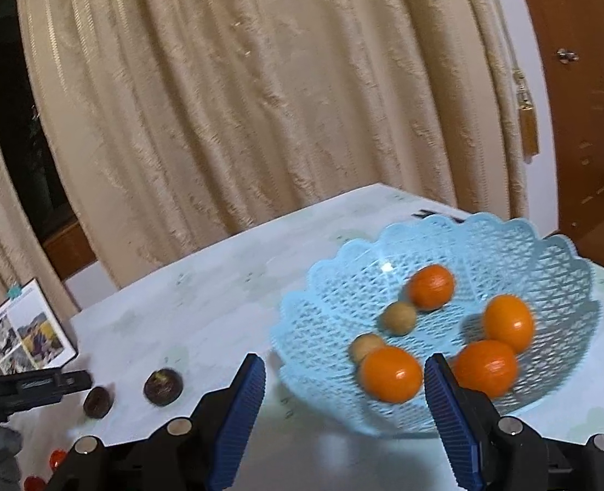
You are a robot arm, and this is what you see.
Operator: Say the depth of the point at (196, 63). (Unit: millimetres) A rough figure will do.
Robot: 692 mm.
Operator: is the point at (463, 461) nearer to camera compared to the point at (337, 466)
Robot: Yes.
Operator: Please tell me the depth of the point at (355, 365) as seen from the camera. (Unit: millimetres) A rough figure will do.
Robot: 228 mm.
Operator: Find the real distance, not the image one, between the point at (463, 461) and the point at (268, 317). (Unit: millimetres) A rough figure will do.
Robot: 292 mm.
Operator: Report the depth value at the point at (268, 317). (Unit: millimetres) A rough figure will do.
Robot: 345 mm.
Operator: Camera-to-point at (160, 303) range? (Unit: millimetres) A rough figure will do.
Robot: 478 mm.
